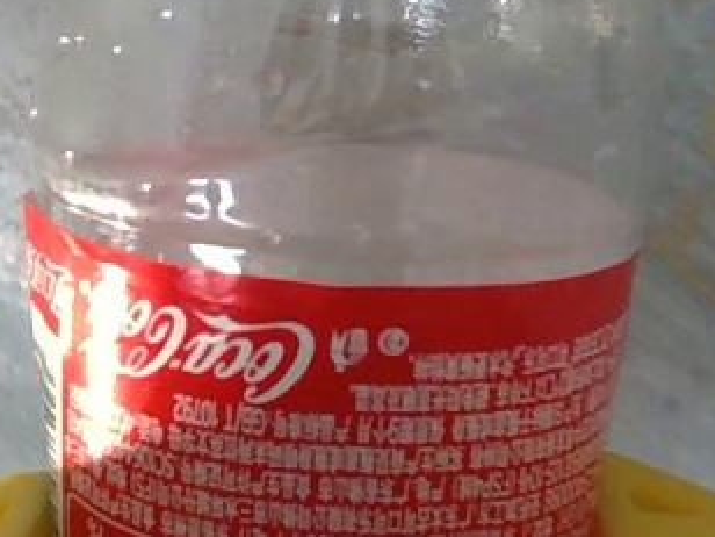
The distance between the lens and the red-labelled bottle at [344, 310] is 6.4 cm.
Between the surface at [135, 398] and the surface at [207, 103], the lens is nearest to the surface at [135, 398].
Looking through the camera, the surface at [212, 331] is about 6.5 cm away.
